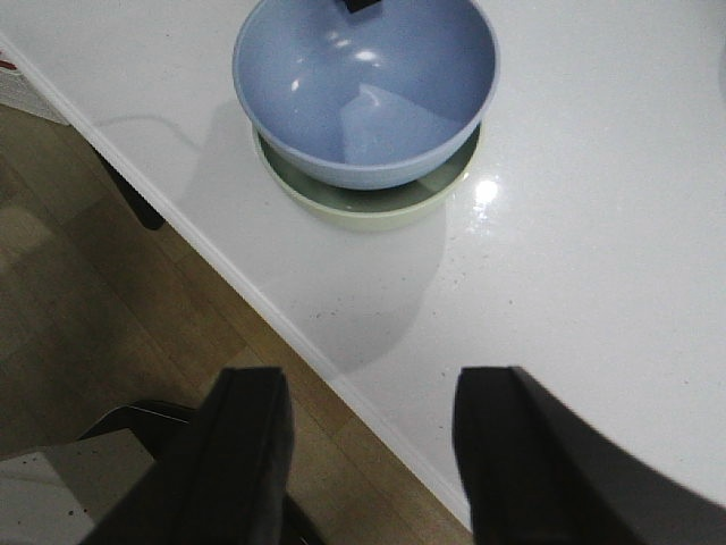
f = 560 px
<question>how far is the surface at (200, 84) from the surface at (17, 101) in real life
1: 59 cm
2: 115 cm</question>
<answer>2</answer>
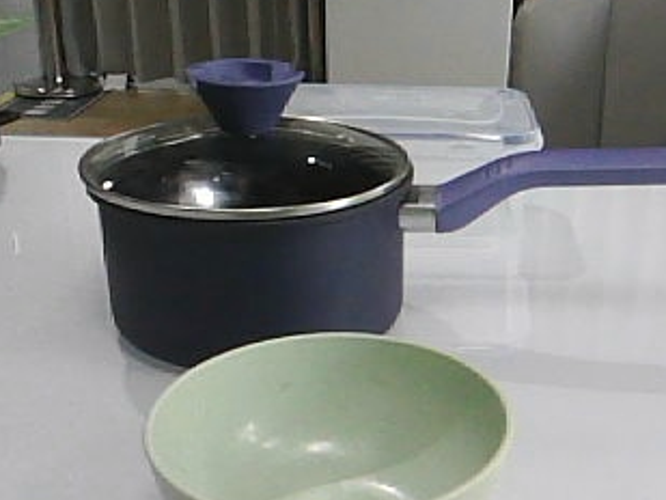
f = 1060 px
<question>how far is the surface at (552, 128) from the surface at (214, 285) in real life
1: 185 cm
2: 118 cm</question>
<answer>2</answer>
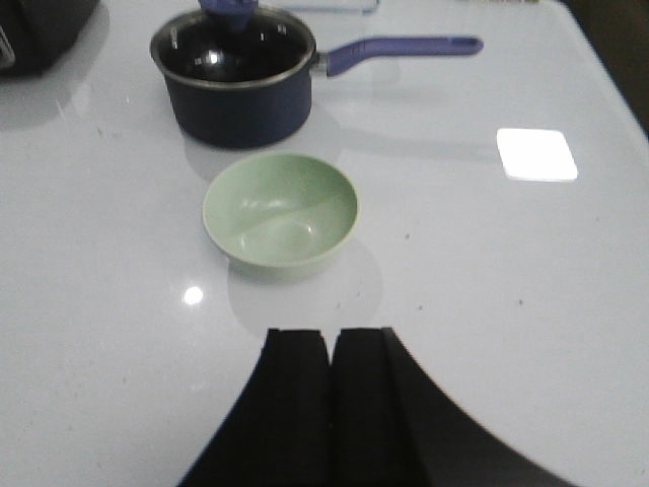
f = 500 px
<question>how far is the surface at (424, 139) from the surface at (460, 178) in real life
1: 7 cm
2: 3 cm</question>
<answer>1</answer>
